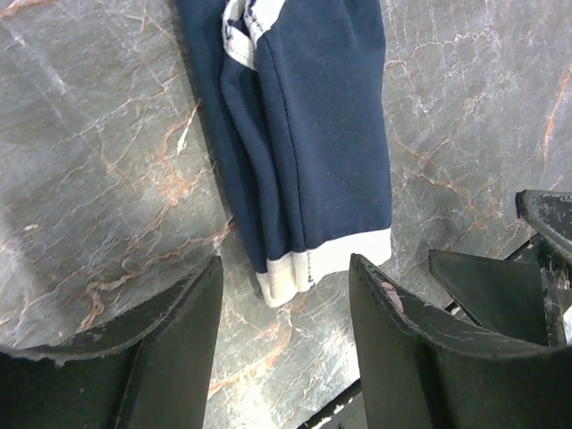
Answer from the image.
I need to know which of the surface at <511, 18> and the white waistband at <324, 266> is farther from the camera.
the surface at <511, 18>
which is deeper the surface at <329, 60> or the surface at <75, 25>
the surface at <329, 60>
need distance the surface at <75, 25> to the white waistband at <324, 266>
A rough figure will do.
12 cm
Check whether the distance from the camera to the surface at <127, 224> is below 30 cm.
yes
Okay, the surface at <159, 70> versus the surface at <144, 370>: which one's closer to the camera?
the surface at <144, 370>
